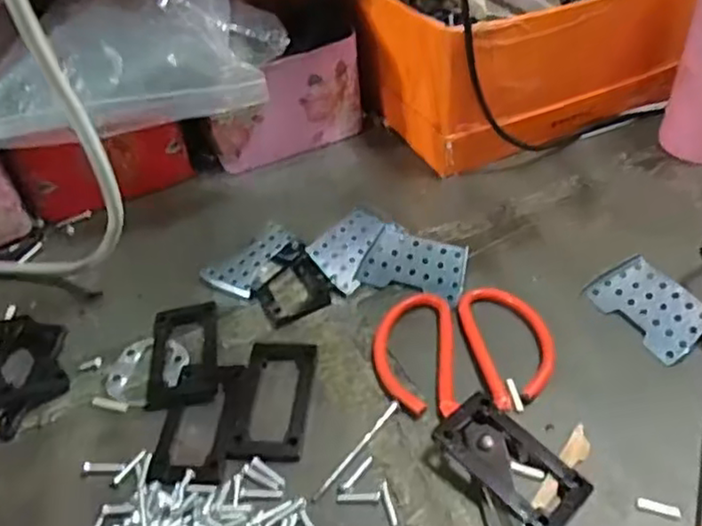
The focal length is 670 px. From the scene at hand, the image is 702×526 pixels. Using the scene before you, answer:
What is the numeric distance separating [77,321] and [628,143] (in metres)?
0.45

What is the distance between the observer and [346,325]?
1.432 feet

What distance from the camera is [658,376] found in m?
0.39

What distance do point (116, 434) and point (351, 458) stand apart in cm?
13.8

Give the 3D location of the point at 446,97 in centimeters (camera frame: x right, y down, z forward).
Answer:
(7.1, -12.4, 49.9)

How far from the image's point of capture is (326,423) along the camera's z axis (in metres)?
0.38

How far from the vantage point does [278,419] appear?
386mm

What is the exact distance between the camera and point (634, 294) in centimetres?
42.5

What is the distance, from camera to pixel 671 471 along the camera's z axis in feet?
1.13

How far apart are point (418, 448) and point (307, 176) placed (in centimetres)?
27.1

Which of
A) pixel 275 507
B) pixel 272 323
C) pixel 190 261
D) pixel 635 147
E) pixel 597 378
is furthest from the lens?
pixel 635 147

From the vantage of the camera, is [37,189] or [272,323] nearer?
[272,323]

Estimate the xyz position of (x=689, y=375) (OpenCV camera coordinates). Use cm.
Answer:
(19.6, 6.5, 38.8)

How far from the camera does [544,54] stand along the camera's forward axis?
50.4 centimetres

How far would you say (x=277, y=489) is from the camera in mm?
354

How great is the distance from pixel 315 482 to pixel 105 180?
0.695 ft

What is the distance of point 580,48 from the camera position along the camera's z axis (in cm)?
52.1

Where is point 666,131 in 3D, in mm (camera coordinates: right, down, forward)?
(256, -106, 542)

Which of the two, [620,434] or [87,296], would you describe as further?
[87,296]

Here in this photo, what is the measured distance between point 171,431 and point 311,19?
353mm

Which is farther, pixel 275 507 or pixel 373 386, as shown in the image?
pixel 373 386

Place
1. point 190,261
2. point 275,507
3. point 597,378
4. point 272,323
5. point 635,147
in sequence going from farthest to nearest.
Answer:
point 635,147
point 190,261
point 272,323
point 597,378
point 275,507

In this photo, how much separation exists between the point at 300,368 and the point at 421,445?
89mm
